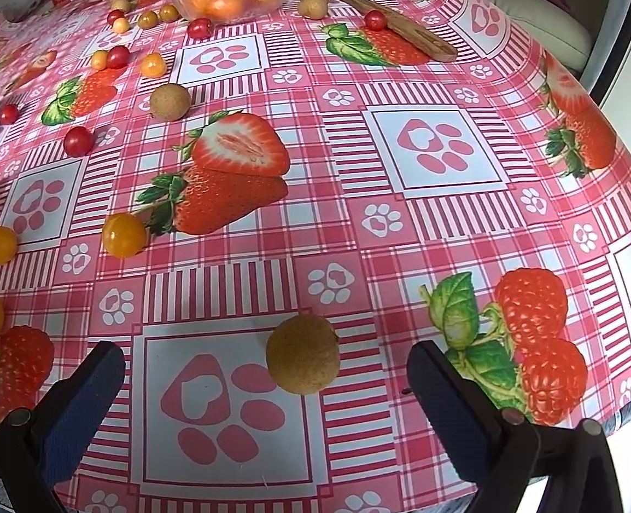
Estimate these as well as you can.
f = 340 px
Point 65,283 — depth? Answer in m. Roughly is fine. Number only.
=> 0.13
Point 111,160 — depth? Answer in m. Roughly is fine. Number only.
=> 0.17
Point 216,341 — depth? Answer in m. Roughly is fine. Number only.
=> 0.13
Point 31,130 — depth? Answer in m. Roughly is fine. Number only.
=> 0.19
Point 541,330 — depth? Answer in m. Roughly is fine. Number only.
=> 0.13
